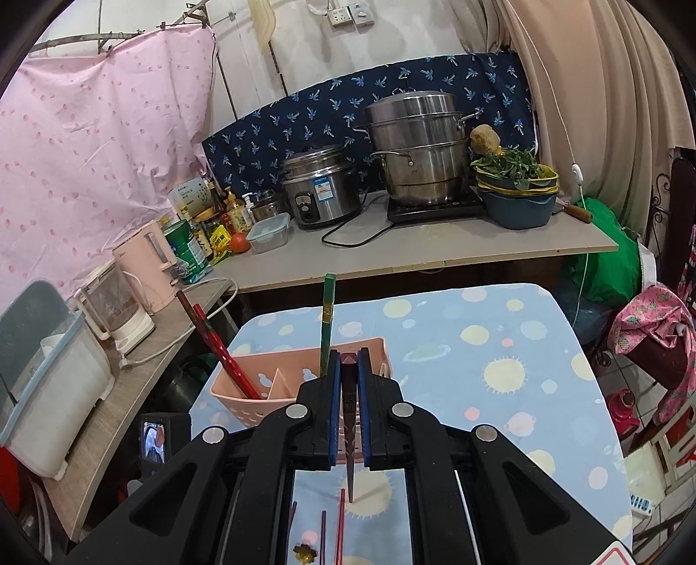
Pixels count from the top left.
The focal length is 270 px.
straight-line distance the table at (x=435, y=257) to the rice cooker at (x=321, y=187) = 45 centimetres.
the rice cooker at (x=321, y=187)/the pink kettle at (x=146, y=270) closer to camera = The pink kettle.
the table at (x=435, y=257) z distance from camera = 57 centimetres.
